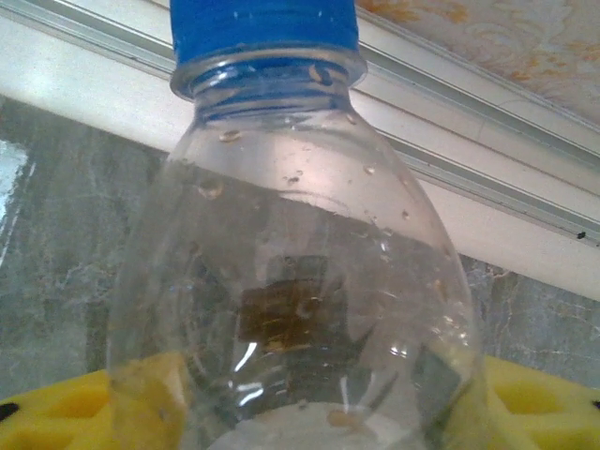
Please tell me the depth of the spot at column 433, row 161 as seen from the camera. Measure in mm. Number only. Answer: 124
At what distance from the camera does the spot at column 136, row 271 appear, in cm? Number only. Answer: 8.6
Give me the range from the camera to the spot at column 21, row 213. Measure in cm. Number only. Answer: 8.5
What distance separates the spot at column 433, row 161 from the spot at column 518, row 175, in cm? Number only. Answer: 3.9
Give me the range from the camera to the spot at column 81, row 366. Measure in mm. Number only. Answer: 91
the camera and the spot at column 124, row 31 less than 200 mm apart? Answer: Yes.
